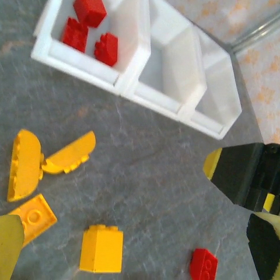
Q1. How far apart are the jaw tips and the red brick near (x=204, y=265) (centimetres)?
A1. about 28.7 centimeters

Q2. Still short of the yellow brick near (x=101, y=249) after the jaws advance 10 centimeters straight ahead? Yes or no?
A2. no

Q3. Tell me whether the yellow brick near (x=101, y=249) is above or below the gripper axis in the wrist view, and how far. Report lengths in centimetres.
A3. down: 12.3 centimeters

